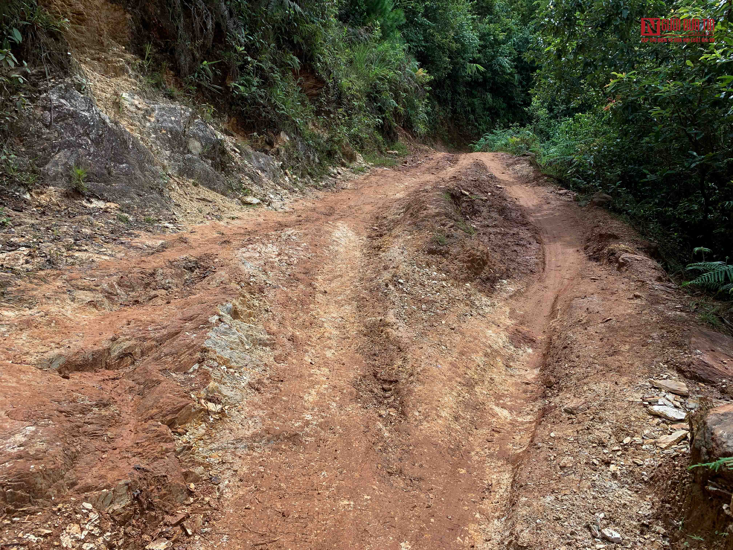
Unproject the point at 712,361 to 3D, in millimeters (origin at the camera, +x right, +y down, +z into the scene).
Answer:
(3029, 755, 3732)

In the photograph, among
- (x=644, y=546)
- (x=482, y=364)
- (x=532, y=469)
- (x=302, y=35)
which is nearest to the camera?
(x=644, y=546)

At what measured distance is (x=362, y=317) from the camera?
511 centimetres

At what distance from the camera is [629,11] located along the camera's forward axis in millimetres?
7945

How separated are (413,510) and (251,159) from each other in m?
7.07

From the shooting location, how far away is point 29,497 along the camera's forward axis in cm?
228

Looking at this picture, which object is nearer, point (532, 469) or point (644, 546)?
point (644, 546)

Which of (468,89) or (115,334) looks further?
(468,89)

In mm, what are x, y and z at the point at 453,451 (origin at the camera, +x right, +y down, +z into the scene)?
(730, 1476, 3572)

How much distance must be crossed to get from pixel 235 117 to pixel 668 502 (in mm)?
8703

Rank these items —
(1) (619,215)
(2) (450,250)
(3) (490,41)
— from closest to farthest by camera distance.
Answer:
(2) (450,250) → (1) (619,215) → (3) (490,41)

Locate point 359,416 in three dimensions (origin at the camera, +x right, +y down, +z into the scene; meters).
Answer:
(-0.06, 1.26, 3.79)

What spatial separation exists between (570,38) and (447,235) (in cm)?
598

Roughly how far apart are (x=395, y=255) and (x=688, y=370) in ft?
11.9

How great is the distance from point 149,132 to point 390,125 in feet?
33.2

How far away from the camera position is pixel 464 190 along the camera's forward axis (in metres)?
8.75

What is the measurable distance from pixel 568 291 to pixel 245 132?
6.73 m

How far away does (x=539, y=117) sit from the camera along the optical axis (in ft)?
65.6

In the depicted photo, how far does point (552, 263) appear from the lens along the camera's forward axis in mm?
6898

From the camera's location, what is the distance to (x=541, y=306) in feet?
19.0

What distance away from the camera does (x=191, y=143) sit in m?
7.10

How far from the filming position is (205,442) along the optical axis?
3139 mm

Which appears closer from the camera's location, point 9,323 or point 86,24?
point 9,323
